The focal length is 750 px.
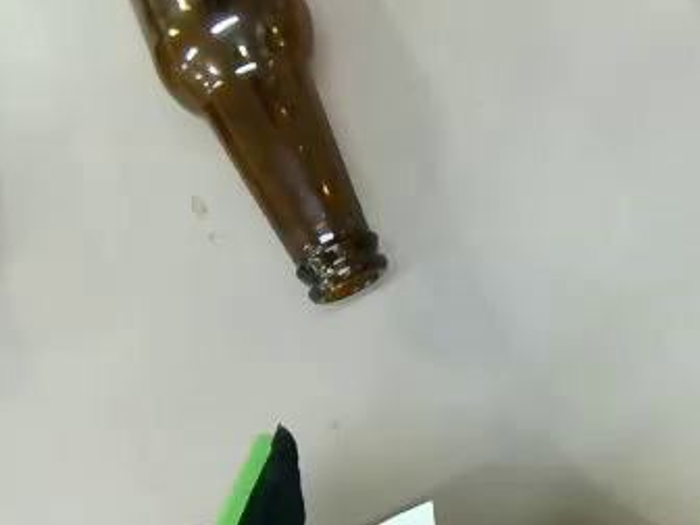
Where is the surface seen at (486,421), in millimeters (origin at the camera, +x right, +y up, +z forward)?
(37, -44, 201)

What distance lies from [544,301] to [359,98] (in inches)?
3.21

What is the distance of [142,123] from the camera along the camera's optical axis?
0.243 m

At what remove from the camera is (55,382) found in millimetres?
240

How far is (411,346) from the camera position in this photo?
208 mm

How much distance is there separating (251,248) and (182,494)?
0.079 m

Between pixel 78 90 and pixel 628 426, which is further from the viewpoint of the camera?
pixel 78 90

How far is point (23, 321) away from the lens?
0.246 meters

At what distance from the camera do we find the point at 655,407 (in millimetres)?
189

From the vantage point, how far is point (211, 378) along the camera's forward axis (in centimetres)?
22.4

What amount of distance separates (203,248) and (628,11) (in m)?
0.147

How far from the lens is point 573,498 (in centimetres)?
19.2

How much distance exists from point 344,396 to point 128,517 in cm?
8.6

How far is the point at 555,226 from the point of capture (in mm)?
201

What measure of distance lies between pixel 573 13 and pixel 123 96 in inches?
5.87

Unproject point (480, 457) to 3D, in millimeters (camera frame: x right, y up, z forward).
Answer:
(35, -54, 200)

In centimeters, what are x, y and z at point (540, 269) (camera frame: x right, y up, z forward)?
(5.2, -0.2, 20.0)

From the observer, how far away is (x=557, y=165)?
0.665 ft

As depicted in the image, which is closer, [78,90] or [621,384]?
[621,384]

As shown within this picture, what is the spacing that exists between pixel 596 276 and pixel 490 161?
4.4cm
